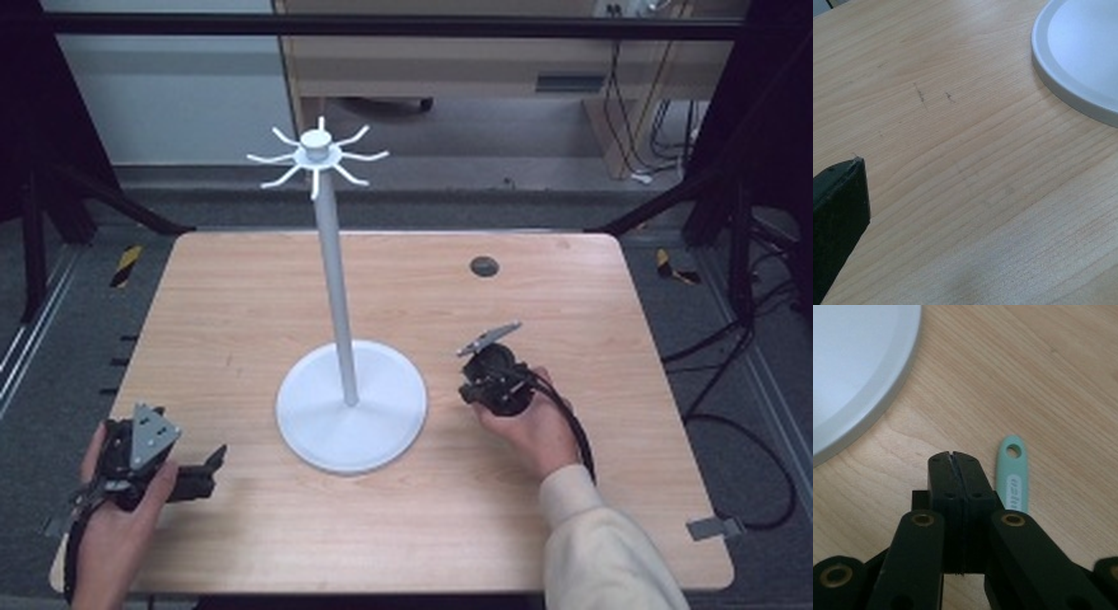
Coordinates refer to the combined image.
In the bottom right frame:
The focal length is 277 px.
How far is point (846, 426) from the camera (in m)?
0.132
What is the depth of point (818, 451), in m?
0.129
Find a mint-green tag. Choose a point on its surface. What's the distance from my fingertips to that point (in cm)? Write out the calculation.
Where the fingertips would meet: pixel (948, 478), depth ≈ 11.2 cm
Mint-green tag: pixel (1012, 474), depth ≈ 13.3 cm
Ahead = object depth - fingertip depth = 13.3 - 11.2 = 2.1 cm
Right of the fingertips ≈ 3.2 cm
Down from the fingertips ≈ 0.0 cm
Total distance = √(ahead² + right² + down²) = √(2.1² + 3.2² + 0.0²) = 3.8 cm
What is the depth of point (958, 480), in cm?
8.8
